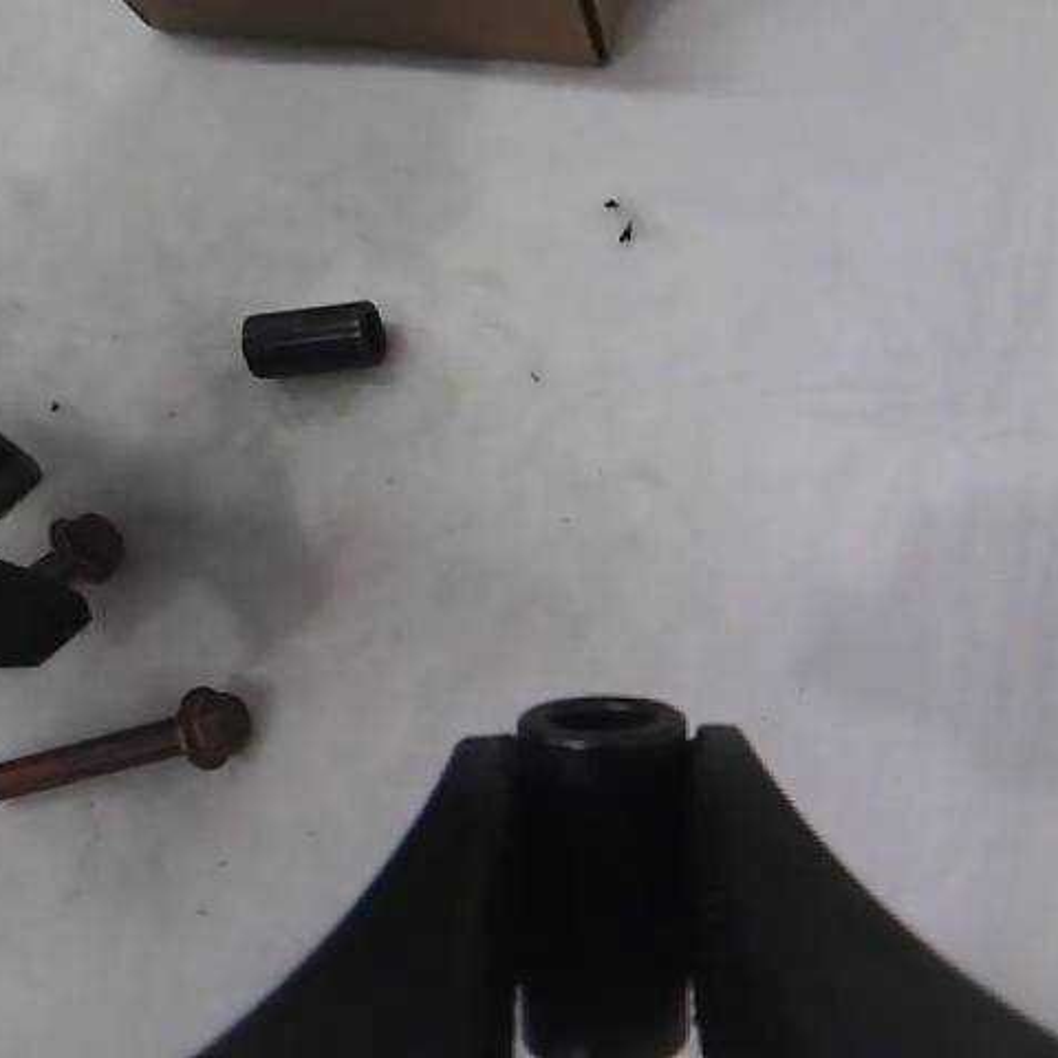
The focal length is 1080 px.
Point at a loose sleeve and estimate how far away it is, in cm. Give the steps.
Location: (314, 342)
Edges: (243, 349), (383, 332)
Size in the image = √((383 − 243)² + (349 − 332)²) = 141 px
Actual size ≈ 3.5 cm
Distance = focal length × actual size / size in the image = 1080 × 3.5 / 141 = 26.8 cm
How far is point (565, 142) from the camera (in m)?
0.279
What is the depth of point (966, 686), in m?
0.234
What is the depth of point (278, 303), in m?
0.287
